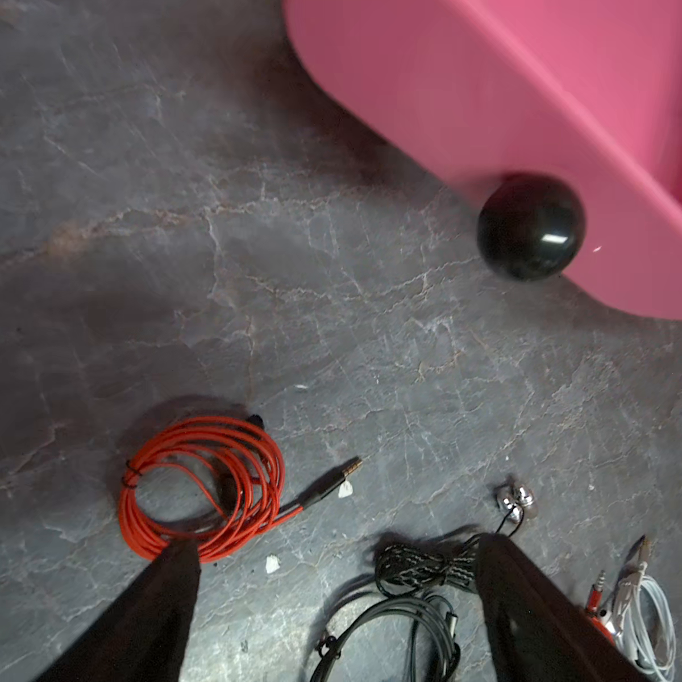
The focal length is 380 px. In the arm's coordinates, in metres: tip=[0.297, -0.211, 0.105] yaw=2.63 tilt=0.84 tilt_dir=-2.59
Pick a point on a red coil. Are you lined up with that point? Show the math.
Red coil: pixel (205, 490)
Going straight down, the gripper lands at: (249, 505)
Gap right in the picture: about -0.017 m
Gap up in the picture: about 0.005 m
Picture right, in the arm's axes = (cos(yaw), sin(yaw)) = (cos(2.63), sin(2.63)) = (-0.872, 0.490)
Picture up, in the arm's axes = (-sin(yaw), cos(yaw)) = (-0.490, -0.872)
Move = gap right * picture right + gap up * picture up = -0.017 * (-0.872, 0.490) + 0.005 * (-0.490, -0.872) = (0.012, -0.013) m
New position = tip + move = (0.297, -0.211) + (0.012, -0.013) = (0.309, -0.224) m
Distance to move = sqrt(0.012^2 + (-0.013)^2) = 0.018 m
Lined up (within 0.02 m)? 0.018 < 0.02, so yes
